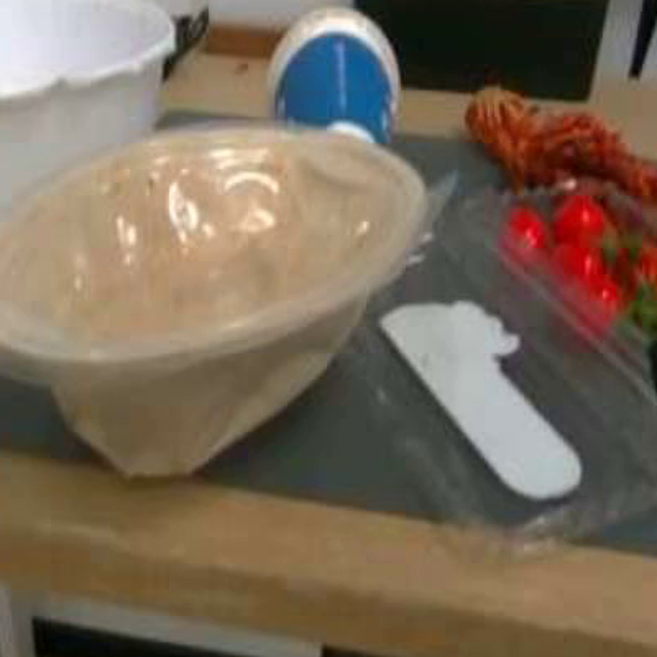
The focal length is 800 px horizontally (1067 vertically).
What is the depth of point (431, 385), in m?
0.361
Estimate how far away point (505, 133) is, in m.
0.598
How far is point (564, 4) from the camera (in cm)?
71.9
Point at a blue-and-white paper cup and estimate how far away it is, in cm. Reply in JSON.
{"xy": [332, 64], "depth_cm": 48.8}
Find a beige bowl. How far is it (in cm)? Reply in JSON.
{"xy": [179, 283], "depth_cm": 36.2}
